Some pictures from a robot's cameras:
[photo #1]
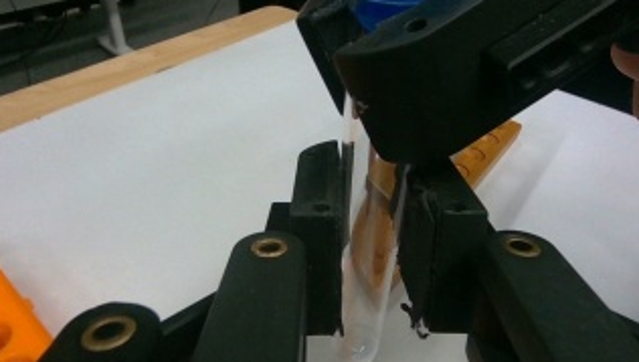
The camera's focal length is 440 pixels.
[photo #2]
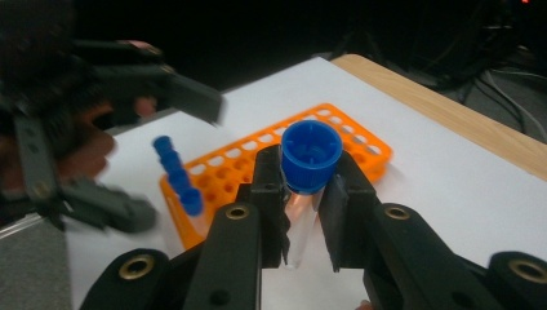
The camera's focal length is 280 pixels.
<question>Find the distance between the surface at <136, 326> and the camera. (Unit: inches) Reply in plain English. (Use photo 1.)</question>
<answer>Approximately 2.4 inches.</answer>
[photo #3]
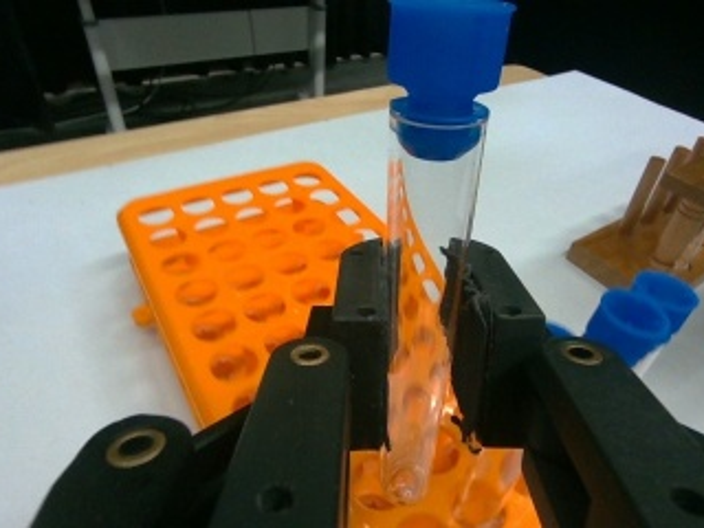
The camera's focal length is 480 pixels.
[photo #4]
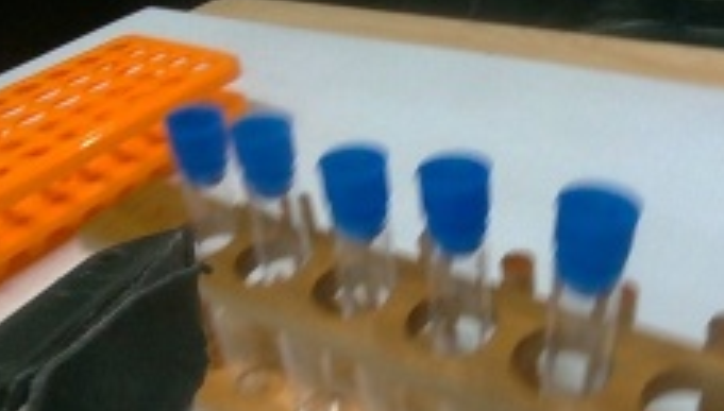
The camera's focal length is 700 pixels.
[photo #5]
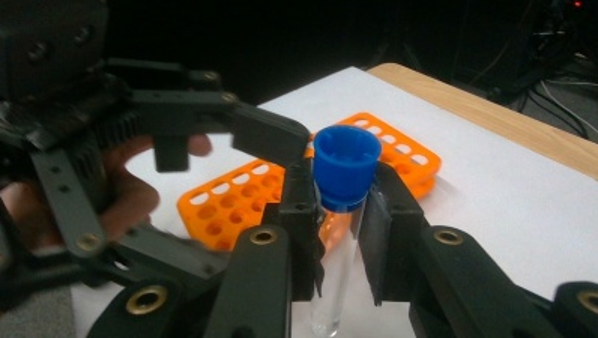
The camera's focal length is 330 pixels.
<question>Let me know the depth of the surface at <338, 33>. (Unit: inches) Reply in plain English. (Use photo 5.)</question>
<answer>Roughly 55.3 inches.</answer>
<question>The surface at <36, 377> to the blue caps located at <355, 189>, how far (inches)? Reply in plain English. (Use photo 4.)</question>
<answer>Estimated: 3.8 inches.</answer>
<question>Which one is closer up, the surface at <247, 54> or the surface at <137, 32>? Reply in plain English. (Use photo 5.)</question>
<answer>The surface at <137, 32> is in front.</answer>
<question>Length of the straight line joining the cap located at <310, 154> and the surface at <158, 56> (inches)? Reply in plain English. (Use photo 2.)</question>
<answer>Estimated: 6.6 inches.</answer>
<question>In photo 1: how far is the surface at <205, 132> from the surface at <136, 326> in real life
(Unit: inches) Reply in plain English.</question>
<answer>approx 13.3 inches</answer>
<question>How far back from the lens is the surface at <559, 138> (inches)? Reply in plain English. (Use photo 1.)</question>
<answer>Roughly 16.2 inches from the viewpoint.</answer>
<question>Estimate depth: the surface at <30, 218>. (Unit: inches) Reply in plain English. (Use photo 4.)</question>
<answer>Estimated at 14.9 inches.</answer>
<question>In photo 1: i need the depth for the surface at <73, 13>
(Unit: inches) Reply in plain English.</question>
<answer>It's 79.6 inches away.</answer>
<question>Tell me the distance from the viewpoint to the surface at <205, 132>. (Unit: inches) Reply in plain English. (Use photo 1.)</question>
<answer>Roughly 15.1 inches from the viewpoint.</answer>
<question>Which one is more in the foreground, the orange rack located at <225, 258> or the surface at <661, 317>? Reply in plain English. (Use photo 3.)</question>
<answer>The surface at <661, 317>, I think.</answer>
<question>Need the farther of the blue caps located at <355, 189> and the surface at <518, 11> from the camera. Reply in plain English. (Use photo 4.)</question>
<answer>It's the surface at <518, 11>.</answer>
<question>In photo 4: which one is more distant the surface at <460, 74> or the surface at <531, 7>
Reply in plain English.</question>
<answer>The surface at <531, 7> is farther.</answer>
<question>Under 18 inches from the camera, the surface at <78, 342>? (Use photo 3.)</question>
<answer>Yes.</answer>
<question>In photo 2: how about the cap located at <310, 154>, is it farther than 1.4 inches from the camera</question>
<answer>Yes.</answer>
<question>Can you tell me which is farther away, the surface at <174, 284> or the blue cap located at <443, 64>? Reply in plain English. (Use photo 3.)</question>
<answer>The farther one is the surface at <174, 284>.</answer>
